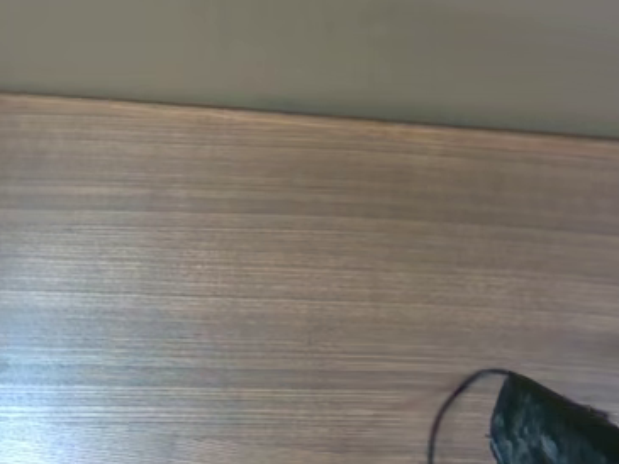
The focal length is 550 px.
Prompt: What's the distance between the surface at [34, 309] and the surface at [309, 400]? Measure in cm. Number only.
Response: 21.9

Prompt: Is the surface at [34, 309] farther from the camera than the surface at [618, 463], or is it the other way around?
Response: surface at [34, 309]

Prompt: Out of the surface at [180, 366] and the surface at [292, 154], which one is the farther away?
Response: surface at [292, 154]

